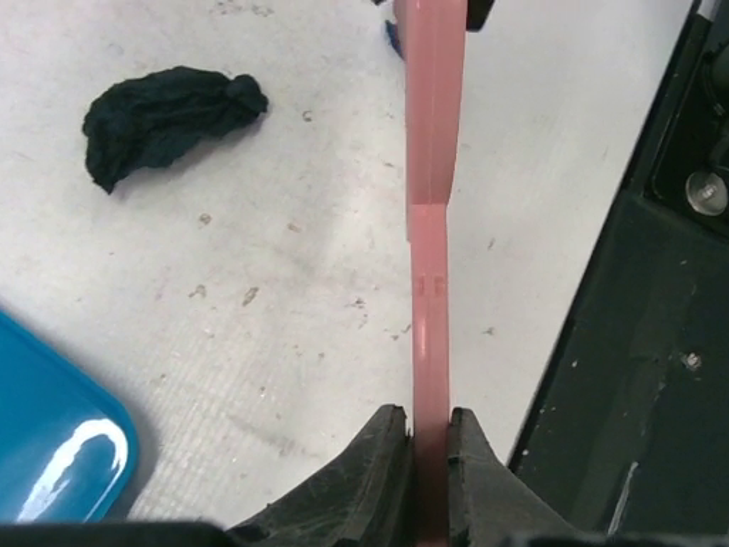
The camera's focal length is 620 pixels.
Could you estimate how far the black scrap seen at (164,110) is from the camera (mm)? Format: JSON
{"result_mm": 298}

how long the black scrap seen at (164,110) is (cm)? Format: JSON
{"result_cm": 8.7}

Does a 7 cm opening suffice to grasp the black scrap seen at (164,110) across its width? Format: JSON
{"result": true}

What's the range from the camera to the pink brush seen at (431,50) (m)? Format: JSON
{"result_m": 0.107}

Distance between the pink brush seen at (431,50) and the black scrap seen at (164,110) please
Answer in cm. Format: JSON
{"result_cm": 24.4}

